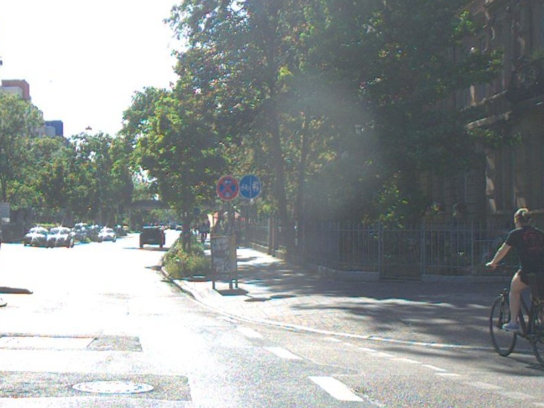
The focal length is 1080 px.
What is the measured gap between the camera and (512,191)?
111 ft

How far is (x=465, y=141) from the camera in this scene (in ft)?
104

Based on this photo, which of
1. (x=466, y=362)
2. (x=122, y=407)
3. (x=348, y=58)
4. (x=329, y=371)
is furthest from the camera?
(x=348, y=58)

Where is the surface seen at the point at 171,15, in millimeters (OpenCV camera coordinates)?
(-4203, -7497, 44896)

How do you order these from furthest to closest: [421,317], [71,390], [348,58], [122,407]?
[348,58], [421,317], [71,390], [122,407]

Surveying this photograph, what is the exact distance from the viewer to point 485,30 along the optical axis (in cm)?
3629

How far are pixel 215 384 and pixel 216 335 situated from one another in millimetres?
4857

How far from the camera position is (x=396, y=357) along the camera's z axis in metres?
13.1

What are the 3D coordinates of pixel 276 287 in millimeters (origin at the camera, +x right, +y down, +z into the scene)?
(88, 1927, 26228)

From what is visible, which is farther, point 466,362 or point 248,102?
point 248,102

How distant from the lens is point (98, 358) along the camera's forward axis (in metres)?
12.4

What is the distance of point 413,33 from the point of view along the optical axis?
2945cm

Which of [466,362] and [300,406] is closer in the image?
[300,406]

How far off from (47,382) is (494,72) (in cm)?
2133

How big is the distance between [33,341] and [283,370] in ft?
13.7

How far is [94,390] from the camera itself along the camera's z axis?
991 cm

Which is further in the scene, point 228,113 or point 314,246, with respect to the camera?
point 228,113

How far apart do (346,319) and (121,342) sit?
15.8ft

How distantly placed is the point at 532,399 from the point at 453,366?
2.53 metres

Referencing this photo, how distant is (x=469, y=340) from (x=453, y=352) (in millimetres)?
1564

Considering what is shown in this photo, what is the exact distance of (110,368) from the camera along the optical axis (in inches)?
457

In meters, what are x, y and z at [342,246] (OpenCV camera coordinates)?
(2.20, 1.27, 34.68)

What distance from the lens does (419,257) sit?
104 feet
